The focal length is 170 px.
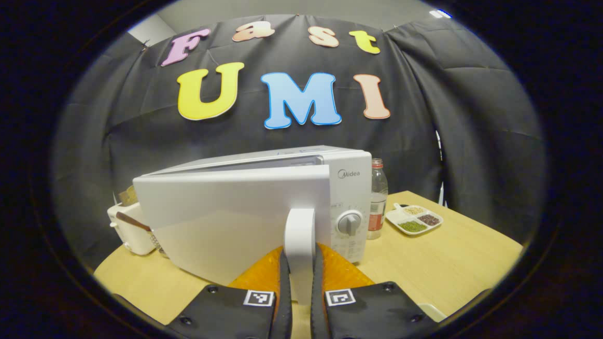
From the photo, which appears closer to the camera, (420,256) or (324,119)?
(420,256)

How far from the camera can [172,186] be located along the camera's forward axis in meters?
0.136

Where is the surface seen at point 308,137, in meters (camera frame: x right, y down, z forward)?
(0.032, -0.160, 0.707)

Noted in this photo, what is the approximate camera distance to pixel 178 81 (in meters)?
0.535

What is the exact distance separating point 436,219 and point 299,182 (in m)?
0.527

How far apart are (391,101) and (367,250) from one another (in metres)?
0.872

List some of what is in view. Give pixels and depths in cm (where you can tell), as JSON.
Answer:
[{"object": "white upright handle", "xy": [300, 241], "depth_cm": 10.4}, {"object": "white toaster", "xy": [128, 231]}, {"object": "light wooden table", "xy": [450, 262]}, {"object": "clear bottle", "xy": [378, 200]}, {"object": "white microwave", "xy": [257, 206], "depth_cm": 13.1}, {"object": "white divided dish", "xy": [414, 219], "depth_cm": 41.2}]

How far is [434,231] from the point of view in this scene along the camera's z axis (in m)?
0.332

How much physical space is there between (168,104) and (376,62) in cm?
119.3

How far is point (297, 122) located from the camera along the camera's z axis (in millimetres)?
691

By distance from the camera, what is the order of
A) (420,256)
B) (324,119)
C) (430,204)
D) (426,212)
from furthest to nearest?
1. (324,119)
2. (430,204)
3. (426,212)
4. (420,256)

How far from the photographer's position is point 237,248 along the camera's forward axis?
0.471 ft

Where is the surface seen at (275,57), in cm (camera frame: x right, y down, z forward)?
(-12.8, -64.0, 64.8)

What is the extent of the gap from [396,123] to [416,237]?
0.700 m

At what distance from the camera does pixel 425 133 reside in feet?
2.570

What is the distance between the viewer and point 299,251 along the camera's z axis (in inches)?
4.04

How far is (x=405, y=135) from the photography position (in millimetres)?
778

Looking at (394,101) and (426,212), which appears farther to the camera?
(394,101)
